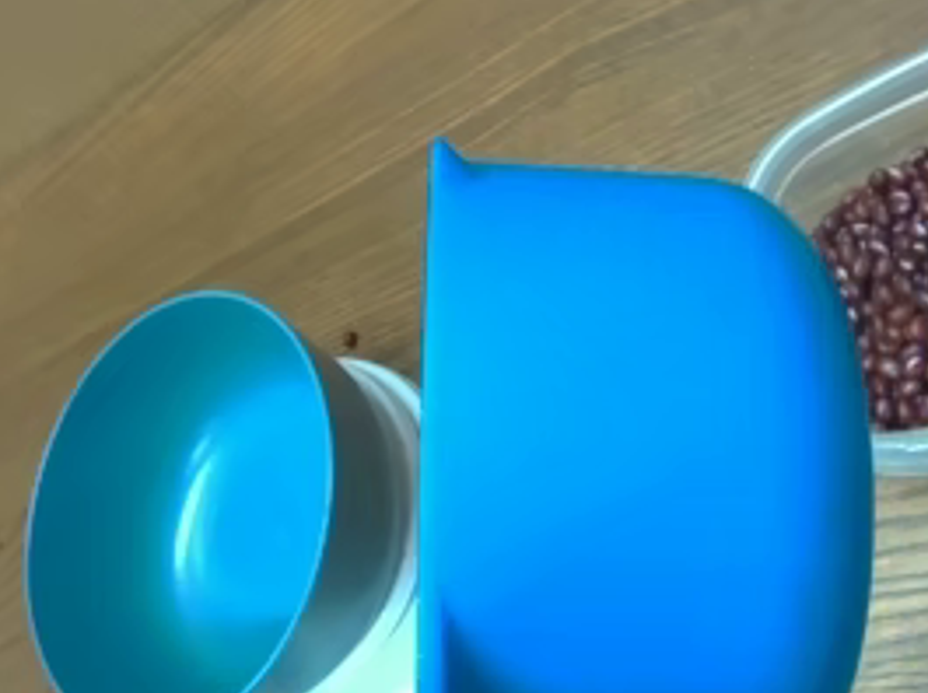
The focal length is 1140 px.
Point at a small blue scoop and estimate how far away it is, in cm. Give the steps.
Position in the image: (646, 404)
Opposite edges: (421, 484), (870, 494)
Size in the image = √((870 − 421)² + (494 − 484)²) = 449 px
Actual size ≈ 4.2 cm
Distance from the camera = focal length × actual size ÷ size in the image = 1140 × 4.2 ÷ 449 = 10.7 cm
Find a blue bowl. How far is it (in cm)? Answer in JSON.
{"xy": [215, 526], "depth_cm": 48.8}
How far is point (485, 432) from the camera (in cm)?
9.8
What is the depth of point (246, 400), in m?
0.48
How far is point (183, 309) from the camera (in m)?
0.44
